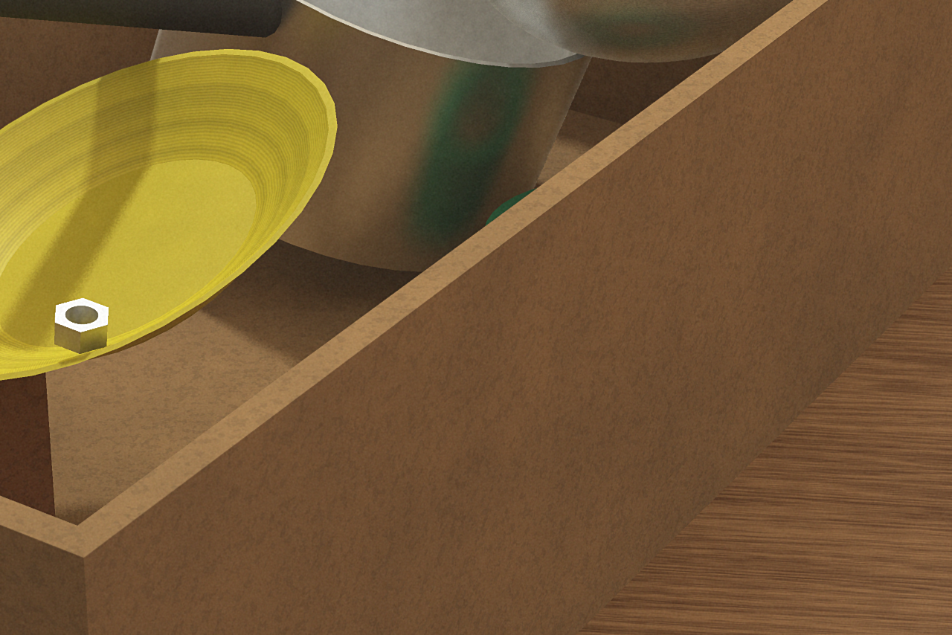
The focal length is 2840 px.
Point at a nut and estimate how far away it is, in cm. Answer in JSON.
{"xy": [81, 326], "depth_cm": 86.9}
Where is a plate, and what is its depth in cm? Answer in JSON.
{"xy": [152, 194], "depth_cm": 96.5}
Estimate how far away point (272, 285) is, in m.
1.140
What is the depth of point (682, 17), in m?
1.049
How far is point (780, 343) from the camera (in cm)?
102.7
